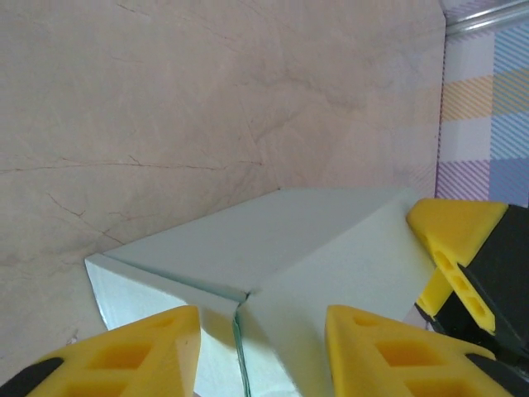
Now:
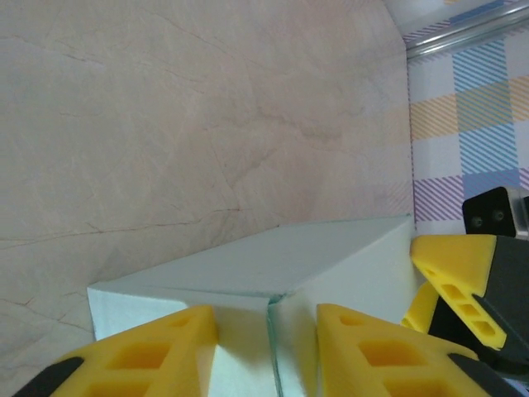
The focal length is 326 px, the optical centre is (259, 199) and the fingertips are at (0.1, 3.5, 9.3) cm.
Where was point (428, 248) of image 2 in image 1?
[426, 210]
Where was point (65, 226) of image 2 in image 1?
[112, 155]
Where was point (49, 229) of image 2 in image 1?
[99, 156]
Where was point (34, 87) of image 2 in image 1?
[92, 31]
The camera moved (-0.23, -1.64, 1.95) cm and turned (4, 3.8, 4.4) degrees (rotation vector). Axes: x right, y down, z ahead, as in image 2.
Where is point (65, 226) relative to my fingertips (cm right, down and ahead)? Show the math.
Same point in image 1: (112, 155)
Lens distortion: small
Corrected for the turn = (112, 155) rotated by (-4, -3.8, -4.4) degrees = (84, 189)
Disparity in y = 189 - 226 = -37 px
Pixels from centre = 189 - 199 = -10 px
Depth = (focal length * move down - pixels from centre * move ahead) / disparity = (326 * (-1.64) - (-10) * 1.95) / (-37) = (-534.64 - (-19.5)) / (-37) = -515.14 / (-37) = 13.9 cm
Right of the camera = (x - centre x) * depth / focal length = (65 - 259) * 13.9 / 326 = -8.3 cm
Down from the camera = (y - centre y) * depth / focal length = (226 - 199) * 13.9 / 326 = 1.2 cm
From the fingertips = (right, down, depth) - fingertips = (-8.3, 1.2, 13.9) - (0.1, 3.5, 9.3) = (-8.4, -2.3, 4.6) cm
Between the fingers? no
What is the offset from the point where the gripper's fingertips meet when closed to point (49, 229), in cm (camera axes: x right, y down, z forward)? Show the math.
Same point in image 1: (99, 156)
Lens distortion: small
Corrected for the turn = (99, 156) rotated by (-4, -3.8, -4.4) degrees = (70, 191)
Disparity in y = 191 - 229 = -38 px
Pixels from centre = 191 - 199 = -8 px
Depth = (focal length * move down - pixels from centre * move ahead) / disparity = (326 * (-1.64) - (-8) * 1.95) / (-38) = (-534.64 - (-15.6)) / (-38) = -519.04 / (-38) = 13.7 cm
Right of the camera ~ -9.0 cm
Down from the camera ~ 1.3 cm
From the fingertips = (right, down, depth) - fingertips = (-9.0, 1.3, 13.7) - (0.1, 3.5, 9.3) = (-9.1, -2.2, 4.4) cm
Between the fingers? no
